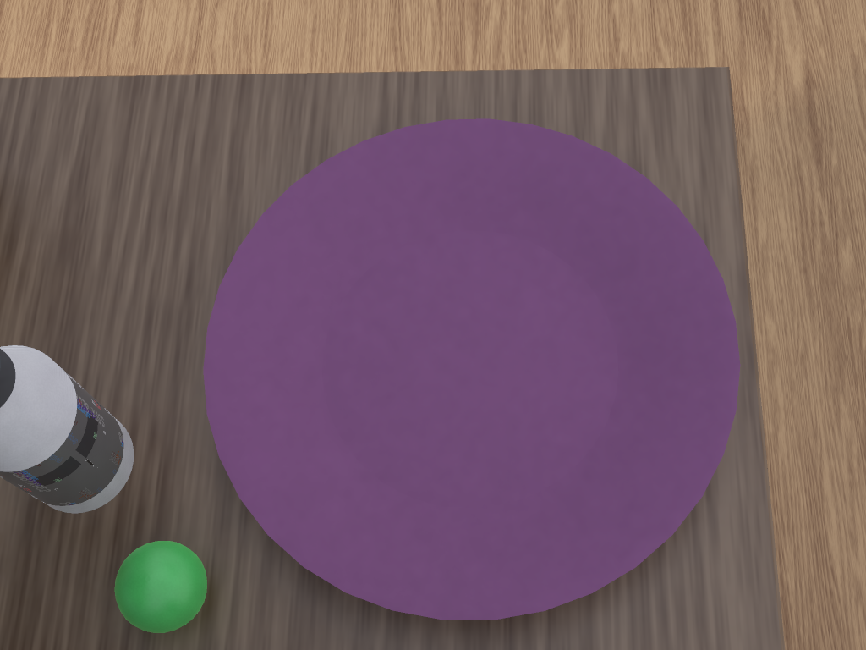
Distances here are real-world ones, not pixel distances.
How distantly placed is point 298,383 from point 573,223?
0.15m

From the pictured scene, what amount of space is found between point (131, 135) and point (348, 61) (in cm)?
114.6

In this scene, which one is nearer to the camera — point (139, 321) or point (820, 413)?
point (139, 321)

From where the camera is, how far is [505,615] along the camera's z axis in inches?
17.64

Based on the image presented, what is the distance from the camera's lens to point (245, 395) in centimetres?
49.9

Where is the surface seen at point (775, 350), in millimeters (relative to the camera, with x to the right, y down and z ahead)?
(461, 35, 1460)

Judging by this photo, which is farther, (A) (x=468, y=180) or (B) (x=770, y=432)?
(B) (x=770, y=432)

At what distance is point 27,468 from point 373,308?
0.18m

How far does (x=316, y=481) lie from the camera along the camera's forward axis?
0.49 metres

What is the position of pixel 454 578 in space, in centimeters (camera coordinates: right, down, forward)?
(0.9, 10.8, 46.2)

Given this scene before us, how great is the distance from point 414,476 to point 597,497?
0.271 feet

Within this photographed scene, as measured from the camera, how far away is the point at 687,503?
0.46 meters

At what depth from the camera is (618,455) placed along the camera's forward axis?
48.8 centimetres

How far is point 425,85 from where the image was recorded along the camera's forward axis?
22.84 inches

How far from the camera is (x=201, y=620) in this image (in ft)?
1.57

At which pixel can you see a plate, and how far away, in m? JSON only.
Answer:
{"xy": [471, 369], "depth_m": 0.512}

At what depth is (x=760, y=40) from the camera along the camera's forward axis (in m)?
1.65
